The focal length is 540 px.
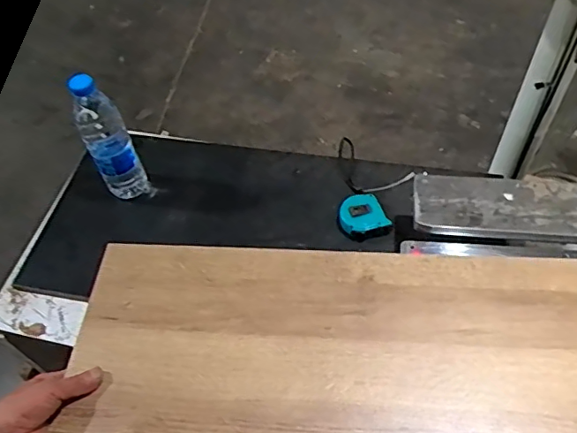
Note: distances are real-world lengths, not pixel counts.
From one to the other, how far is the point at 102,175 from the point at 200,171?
16.1cm

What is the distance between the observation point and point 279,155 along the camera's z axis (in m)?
0.93

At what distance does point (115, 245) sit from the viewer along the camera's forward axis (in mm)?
743

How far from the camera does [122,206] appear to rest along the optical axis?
89.6cm

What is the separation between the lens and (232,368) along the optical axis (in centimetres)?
62.7

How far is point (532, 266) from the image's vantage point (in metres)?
0.69

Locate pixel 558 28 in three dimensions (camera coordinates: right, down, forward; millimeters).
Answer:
(362, -252, 718)

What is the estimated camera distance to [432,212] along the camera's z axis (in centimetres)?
73.1

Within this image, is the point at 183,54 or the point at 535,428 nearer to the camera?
the point at 535,428

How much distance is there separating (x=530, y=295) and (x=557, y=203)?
5.86 inches

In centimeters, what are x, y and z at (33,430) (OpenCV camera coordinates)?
(-27.4, 22.9, 57.4)

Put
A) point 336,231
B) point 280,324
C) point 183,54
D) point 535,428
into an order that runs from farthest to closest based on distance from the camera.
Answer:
point 183,54, point 336,231, point 280,324, point 535,428

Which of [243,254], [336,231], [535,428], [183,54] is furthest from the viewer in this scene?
[183,54]

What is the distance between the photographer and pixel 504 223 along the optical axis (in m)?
0.72

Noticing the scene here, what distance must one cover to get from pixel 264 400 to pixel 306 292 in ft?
0.47

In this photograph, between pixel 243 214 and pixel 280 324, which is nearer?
pixel 280 324

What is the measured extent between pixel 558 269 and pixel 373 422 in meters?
0.31

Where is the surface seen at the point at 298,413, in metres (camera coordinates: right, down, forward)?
(0.011, 0.218, 0.593)

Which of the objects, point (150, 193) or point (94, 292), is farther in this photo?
point (150, 193)

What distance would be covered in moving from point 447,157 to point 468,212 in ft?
4.75

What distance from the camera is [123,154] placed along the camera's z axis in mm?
823

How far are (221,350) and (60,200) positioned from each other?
1.371ft

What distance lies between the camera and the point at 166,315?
26.36 inches
